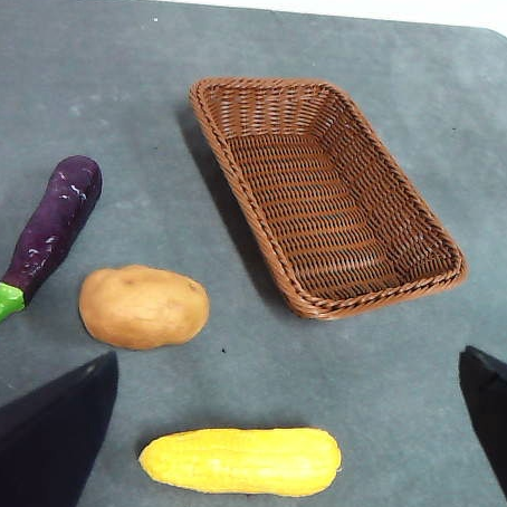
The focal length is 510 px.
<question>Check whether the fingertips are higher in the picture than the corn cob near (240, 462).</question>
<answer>Yes.</answer>
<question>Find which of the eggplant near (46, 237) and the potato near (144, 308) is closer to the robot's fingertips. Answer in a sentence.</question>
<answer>I'd say the potato.</answer>
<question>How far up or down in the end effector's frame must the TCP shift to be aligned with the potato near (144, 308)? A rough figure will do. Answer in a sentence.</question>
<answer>Move 8 cm down.</answer>
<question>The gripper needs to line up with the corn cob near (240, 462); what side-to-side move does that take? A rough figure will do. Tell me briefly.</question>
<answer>3 cm left.</answer>
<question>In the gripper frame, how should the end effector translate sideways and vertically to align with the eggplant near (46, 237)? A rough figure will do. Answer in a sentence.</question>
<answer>Shift 18 cm left and 4 cm down.</answer>
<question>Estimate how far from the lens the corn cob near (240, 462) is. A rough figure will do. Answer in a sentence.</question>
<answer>I'd say 33 cm.</answer>
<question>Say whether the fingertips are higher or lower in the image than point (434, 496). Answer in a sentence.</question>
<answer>In the image, the fingertips appear higher than point (434, 496).</answer>
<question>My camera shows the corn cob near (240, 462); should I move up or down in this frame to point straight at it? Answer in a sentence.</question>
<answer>The gripper should go down.</answer>
